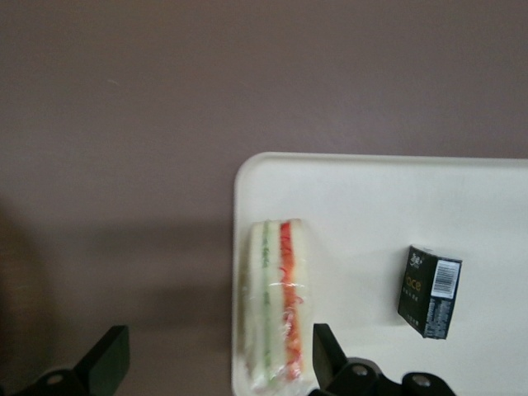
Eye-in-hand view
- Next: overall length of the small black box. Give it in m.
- The estimated length of the small black box is 0.074 metres.
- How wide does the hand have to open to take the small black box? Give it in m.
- A grasp on the small black box requires a jaw opening of about 0.048 metres.
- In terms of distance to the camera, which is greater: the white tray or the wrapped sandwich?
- For the white tray versus the wrapped sandwich, the deeper object is the white tray.
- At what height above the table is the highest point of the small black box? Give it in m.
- The top of the small black box is 0.051 metres above the table.
